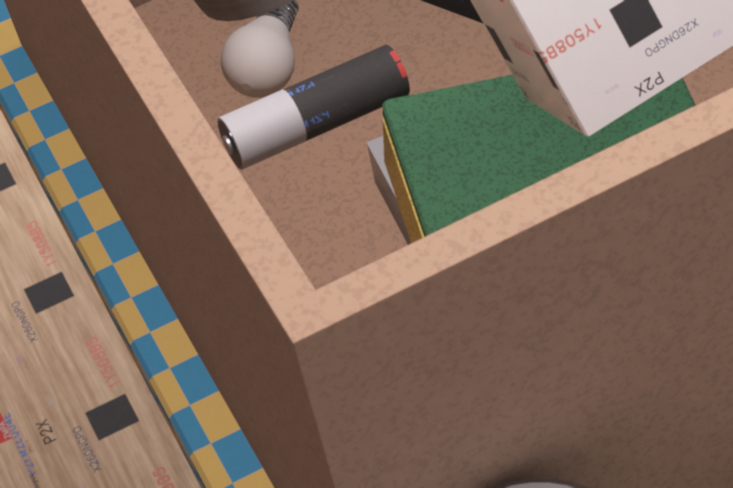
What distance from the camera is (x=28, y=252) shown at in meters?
1.937

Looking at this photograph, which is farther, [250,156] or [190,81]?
[190,81]

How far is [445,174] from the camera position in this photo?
68.7cm

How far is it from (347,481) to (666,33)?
18.6 cm

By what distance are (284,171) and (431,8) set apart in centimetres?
11.6

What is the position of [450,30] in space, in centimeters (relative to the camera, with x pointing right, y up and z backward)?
(3.9, 9.9, -89.1)

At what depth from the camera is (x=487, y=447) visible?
59.8cm

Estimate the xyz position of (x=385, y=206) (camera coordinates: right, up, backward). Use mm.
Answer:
(8, 16, -829)

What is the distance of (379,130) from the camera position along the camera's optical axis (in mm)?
858

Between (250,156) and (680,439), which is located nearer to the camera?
(680,439)

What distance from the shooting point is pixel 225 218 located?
548 millimetres

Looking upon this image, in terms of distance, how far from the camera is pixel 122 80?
609mm

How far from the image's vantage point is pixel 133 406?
5.897ft

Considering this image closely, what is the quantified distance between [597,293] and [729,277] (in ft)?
0.172

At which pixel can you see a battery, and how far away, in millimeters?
(313, 107), 700 millimeters

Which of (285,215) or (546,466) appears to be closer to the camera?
(546,466)

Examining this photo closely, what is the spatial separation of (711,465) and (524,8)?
177 mm

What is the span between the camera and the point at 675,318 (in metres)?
0.597
